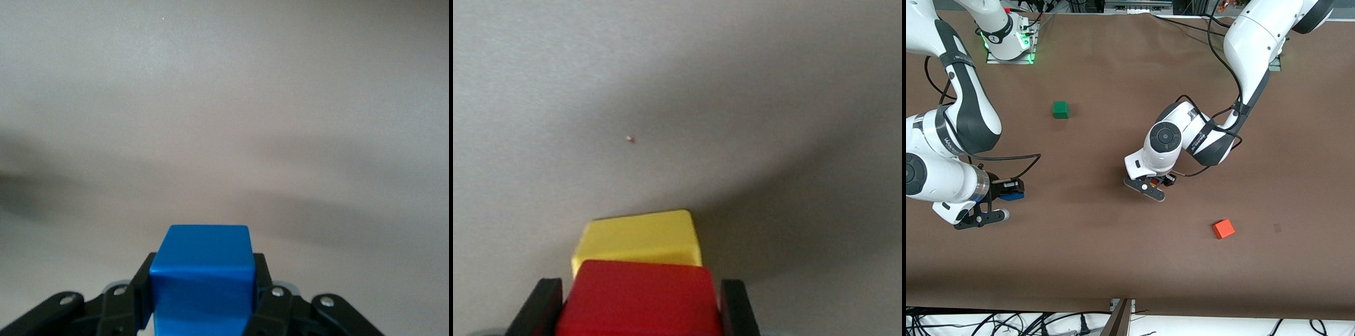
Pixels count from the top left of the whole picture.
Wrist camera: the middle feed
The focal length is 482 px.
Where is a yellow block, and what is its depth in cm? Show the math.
Location: (637, 239)
Edges: (577, 247), (698, 237)
Size in the image = sqrt((698 - 577)^2 + (247 - 237)^2) = 121 px
Actual size ≈ 4.9 cm
Distance from the camera = focal length * actual size / size in the image = 482 * 4.9 / 121 = 19.5 cm
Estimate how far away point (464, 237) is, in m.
0.23
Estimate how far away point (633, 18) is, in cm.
22.4
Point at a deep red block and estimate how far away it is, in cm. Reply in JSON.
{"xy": [639, 335], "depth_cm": 13.3}
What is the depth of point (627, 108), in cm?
22.9
